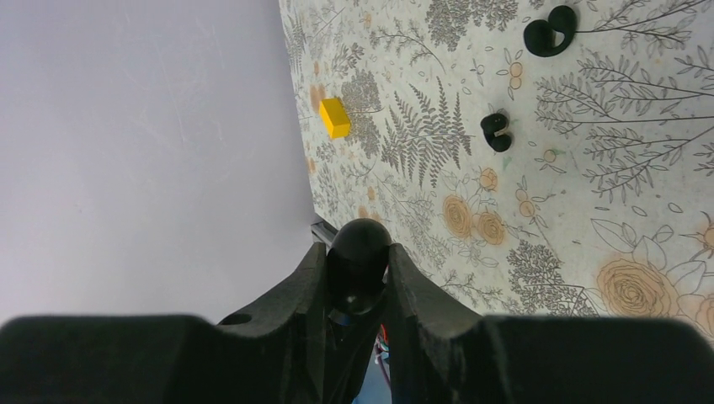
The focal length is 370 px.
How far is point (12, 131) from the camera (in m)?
0.574
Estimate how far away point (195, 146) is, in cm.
69.1
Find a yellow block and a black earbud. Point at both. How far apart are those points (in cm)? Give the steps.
Yellow block: pixel (333, 114), depth ≈ 48.6 cm
Black earbud: pixel (494, 124), depth ≈ 24.2 cm
Gap across the image ≈ 14.2 cm
Depth gap = 48.6 - 24.2 = 24.4 cm
Straight-line distance = √(gap across the image² + depth gap²) = √(14.2² + 24.4²) = 28.2 cm
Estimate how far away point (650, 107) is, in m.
0.167
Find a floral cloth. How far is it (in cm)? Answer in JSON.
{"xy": [558, 227], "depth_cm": 22.8}
